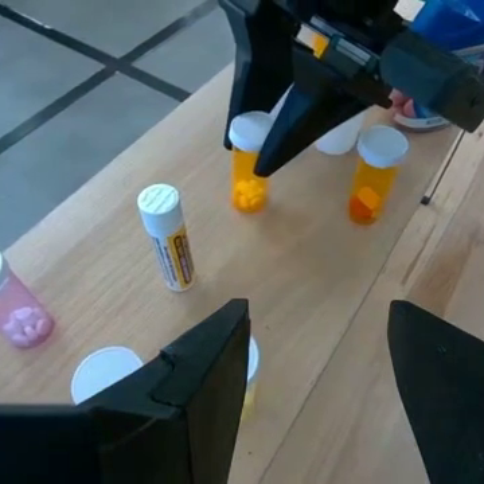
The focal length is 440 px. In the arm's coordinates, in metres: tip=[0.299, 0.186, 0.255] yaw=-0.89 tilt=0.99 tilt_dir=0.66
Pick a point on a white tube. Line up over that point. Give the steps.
White tube: at (167, 238)
Where the gripper would land: (300, 437)
Offset right in the picture: about -0.064 m
Offset up in the picture: about 0.074 m
Picture right, in the arm's axes = (cos(yaw), sin(yaw)) = (cos(-0.89), sin(-0.89)) = (0.629, -0.777)
Picture up, in the arm's axes = (-sin(yaw), cos(yaw)) = (0.777, 0.629)
Move = offset right * picture right + offset up * picture up = -0.064 * (0.629, -0.777) + 0.074 * (0.777, 0.629) = (0.017, 0.096) m
Target = tip + move = (0.299, 0.186) + (0.017, 0.096) = (0.316, 0.282) m
Distance to move = sqrt(0.017^2 + 0.096^2) = 0.097 m
Lined up already (within 0.02 m)? 0.097 >= 0.02, so no
